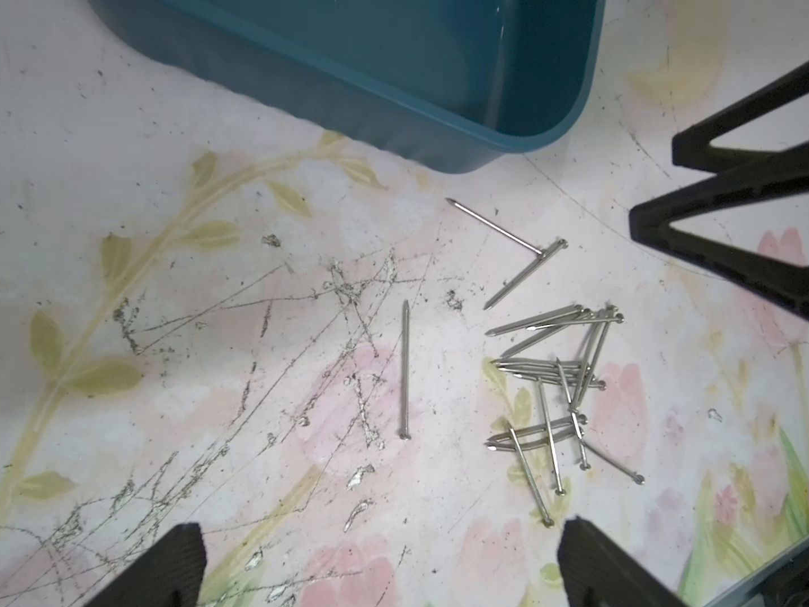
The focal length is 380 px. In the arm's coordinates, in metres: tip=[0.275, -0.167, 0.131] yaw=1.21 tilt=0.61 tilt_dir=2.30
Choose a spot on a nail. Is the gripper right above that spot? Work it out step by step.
Nail: at (548, 522)
Going straight down, the gripper lands at: (315, 444)
Offset right in the image ≈ 0.153 m
Offset up in the image ≈ -0.059 m
Image right, in the arm's axes = (cos(yaw), sin(yaw)) = (cos(1.21), sin(1.21)) = (0.353, 0.936)
Image up, in the arm's axes = (-sin(yaw), cos(yaw)) = (-0.936, 0.353)
Move = offset right × image right + offset up × image up = 0.153 × (0.353, 0.936) + (-0.059) × (-0.936, 0.353) = (0.109, 0.122) m
New position = tip + move = (0.275, -0.167) + (0.109, 0.122) = (0.384, -0.045) m
Length of the move = √(0.109² + 0.122²) = 0.164 m
Lined up (within 0.02 m)? 0.164 ≥ 0.02, so no
